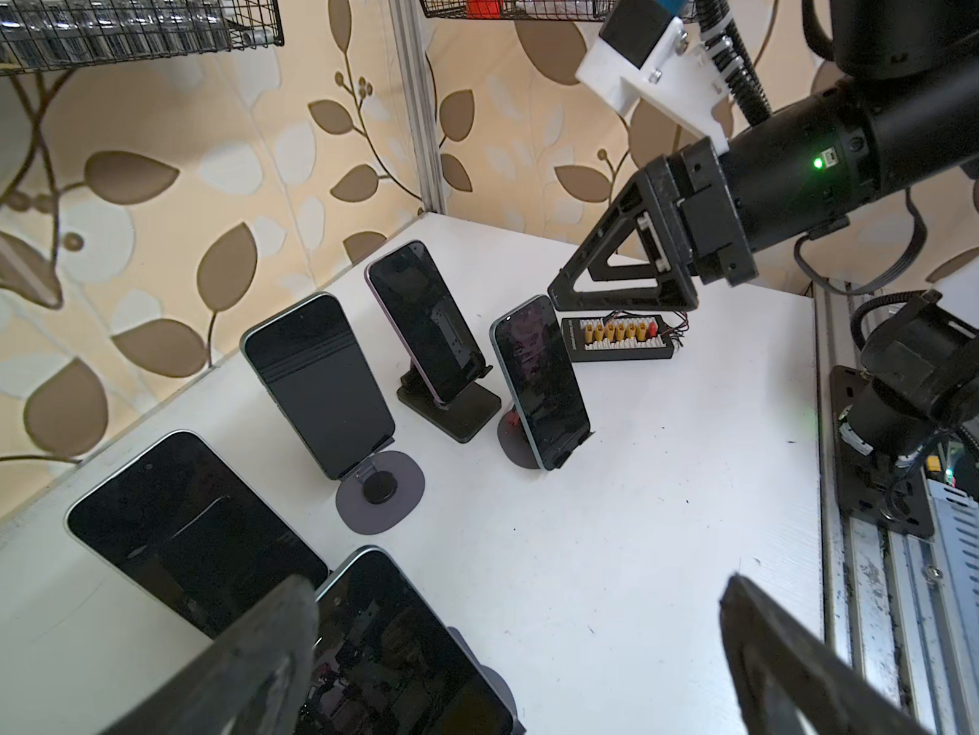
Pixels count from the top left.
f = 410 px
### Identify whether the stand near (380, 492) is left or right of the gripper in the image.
left

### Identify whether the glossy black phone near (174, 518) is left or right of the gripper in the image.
left

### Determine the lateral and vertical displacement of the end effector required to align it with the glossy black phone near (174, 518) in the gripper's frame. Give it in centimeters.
left: 20.8 centimeters and down: 10.2 centimeters

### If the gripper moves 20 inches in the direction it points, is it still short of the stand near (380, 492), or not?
no

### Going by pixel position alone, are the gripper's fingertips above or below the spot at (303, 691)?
above

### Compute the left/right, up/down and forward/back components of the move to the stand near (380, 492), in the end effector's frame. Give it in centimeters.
left: 13.5 centimeters, down: 19.9 centimeters and forward: 24.9 centimeters

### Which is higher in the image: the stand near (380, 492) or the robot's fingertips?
the stand near (380, 492)

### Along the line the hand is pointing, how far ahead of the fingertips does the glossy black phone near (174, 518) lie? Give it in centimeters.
approximately 12.6 centimeters

